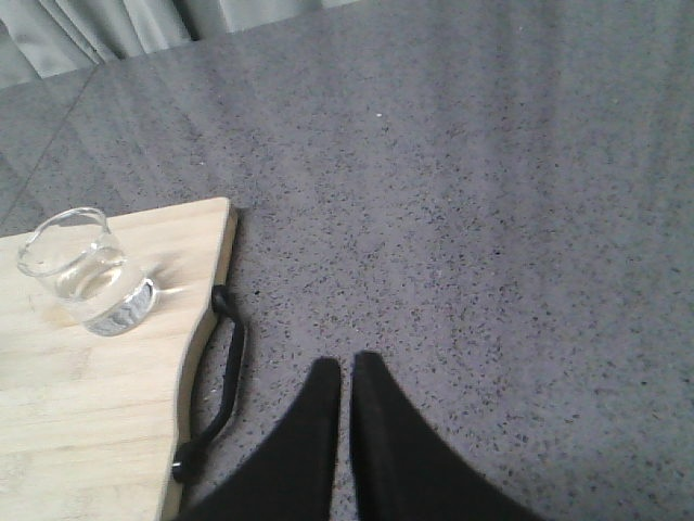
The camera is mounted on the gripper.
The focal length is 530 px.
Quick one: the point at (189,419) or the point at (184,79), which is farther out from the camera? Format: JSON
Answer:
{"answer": "point at (184,79)"}
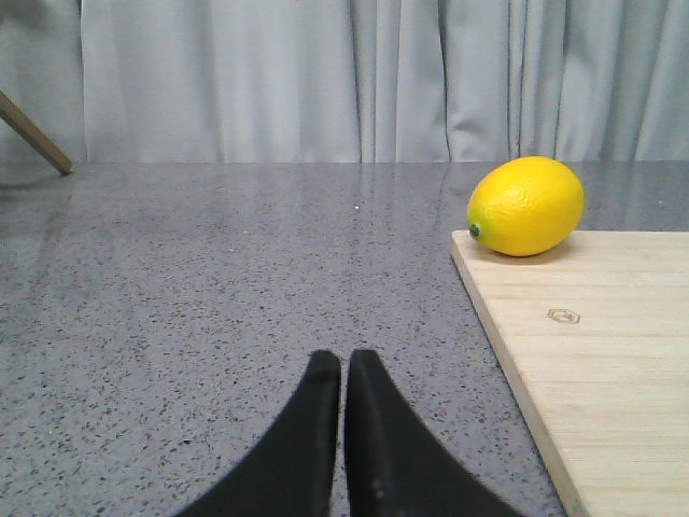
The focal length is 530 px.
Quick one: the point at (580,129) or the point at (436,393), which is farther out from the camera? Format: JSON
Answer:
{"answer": "point at (580,129)"}
